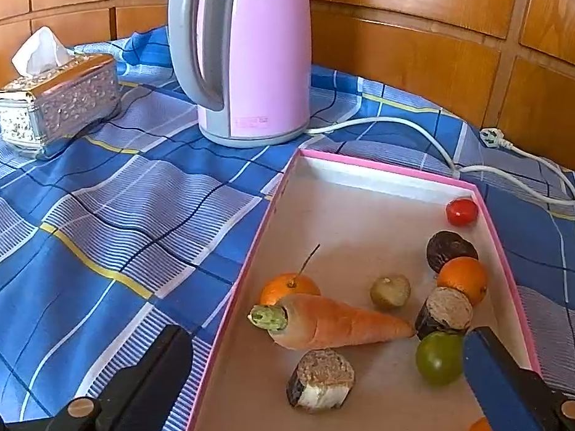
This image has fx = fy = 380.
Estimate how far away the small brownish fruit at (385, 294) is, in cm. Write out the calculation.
Actual size ≈ 2.8 cm
Endpoints: (370, 297), (411, 289)
Apparent size = sqrt((411 - 370)^2 + (297 - 289)^2) = 42 px
Depth = focal length * actual size / apparent size = 380 * 2.8 / 42 = 25.3 cm
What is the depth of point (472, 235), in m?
0.336
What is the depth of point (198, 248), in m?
0.284
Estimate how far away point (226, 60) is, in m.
0.357
